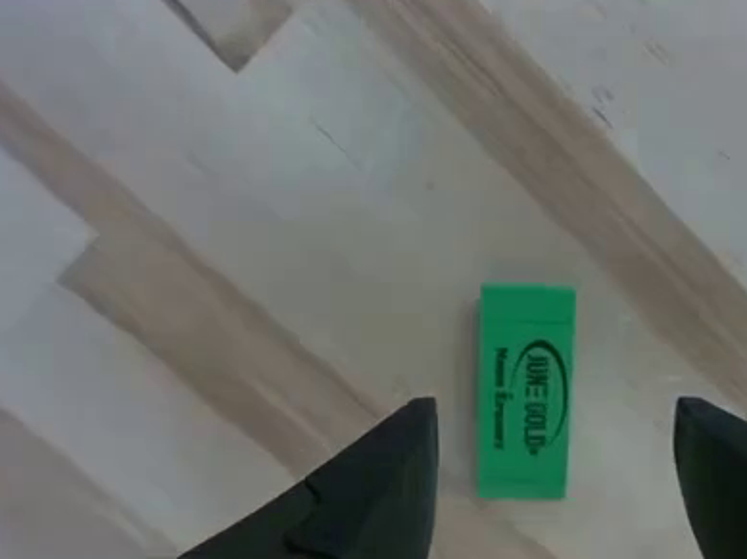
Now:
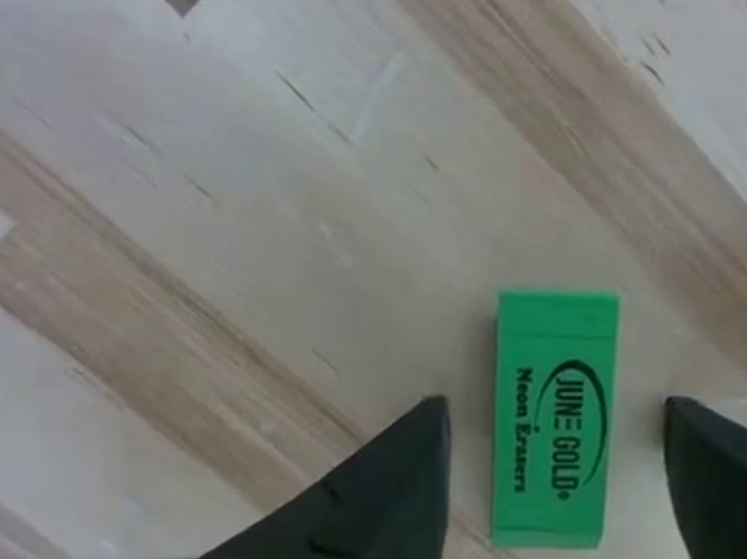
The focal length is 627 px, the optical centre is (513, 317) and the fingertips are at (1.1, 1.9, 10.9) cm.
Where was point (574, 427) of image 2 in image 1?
[541, 395]
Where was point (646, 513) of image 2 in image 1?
[604, 470]
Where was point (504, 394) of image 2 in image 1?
[485, 369]
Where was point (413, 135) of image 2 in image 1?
[415, 163]
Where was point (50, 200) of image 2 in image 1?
[128, 217]
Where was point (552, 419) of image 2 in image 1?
[523, 388]
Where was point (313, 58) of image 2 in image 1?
[336, 105]
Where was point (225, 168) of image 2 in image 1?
[267, 190]
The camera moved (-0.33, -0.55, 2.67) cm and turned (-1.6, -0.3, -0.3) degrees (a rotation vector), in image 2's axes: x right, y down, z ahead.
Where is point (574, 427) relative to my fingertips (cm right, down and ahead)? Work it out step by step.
Match in image 1: (541, 395)
Lens distortion: small
Without the rotation = (541, 395) rotated by (1.6, 0.3, 0.3) degrees = (544, 377)
Parallax in y = 377 - 427 = -50 px
Pixels from centre = 377 - 317 = 60 px
Depth = (focal length · move down - pixels from centre · move ahead) / parallax = (627 · (-0.55) - 60 · 2.67) / (-50) = (-344.85 - 160.2) / (-50) = -505.05 / (-50) = 10.1 cm
Right of the camera = (x - centre x) · depth / focal length = (574 - 513) · 10.1 / 627 = 1.0 cm
Down from the camera = (y - centre y) · depth / focal length = (427 - 317) · 10.1 / 627 = 1.8 cm
Offset = (right, down, depth) - fingertips = (1.0, 1.8, 10.1) - (1.1, 1.9, 10.9) = (-0.1, -0.1, -0.8) cm
Between the fingers? yes
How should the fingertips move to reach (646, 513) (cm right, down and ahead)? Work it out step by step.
Match in image 1: (604, 470)
Lens distortion: small
Without the rotation = (604, 470) rotated by (1.6, 0.3, 0.3) degrees = (606, 452)
Parallax in y = 452 - 513 = -61 px
Pixels from centre = 452 - 317 = 135 px
Depth = (focal length · move down - pixels from centre · move ahead) / parallax = (627 · (-0.55) - 135 · 2.67) / (-61) = (-344.85 - 360.45) / (-61) = -705.3 / (-61) = 11.6 cm
Right of the camera = (x - centre x) · depth / focal length = (646 - 513) · 11.6 / 627 = 2.5 cm
Down from the camera = (y - centre y) · depth / focal length = (513 - 317) · 11.6 / 627 = 3.6 cm
Offset = (right, down, depth) - fingertips = (2.5, 3.6, 11.6) - (1.1, 1.9, 10.9) = (1.4, 1.7, 0.7) cm
Between the fingers? no
